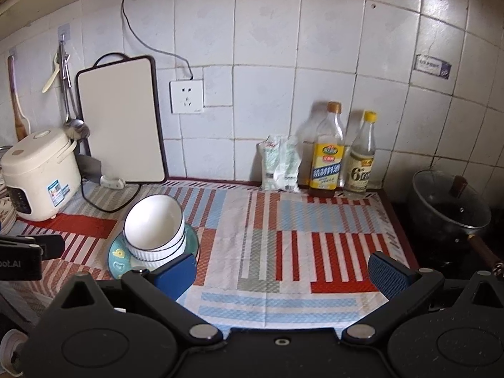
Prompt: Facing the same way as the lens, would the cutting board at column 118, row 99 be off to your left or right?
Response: Left.

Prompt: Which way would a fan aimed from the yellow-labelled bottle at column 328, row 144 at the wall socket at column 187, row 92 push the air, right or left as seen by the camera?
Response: Left.

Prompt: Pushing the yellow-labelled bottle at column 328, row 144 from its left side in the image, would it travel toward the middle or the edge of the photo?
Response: The edge.

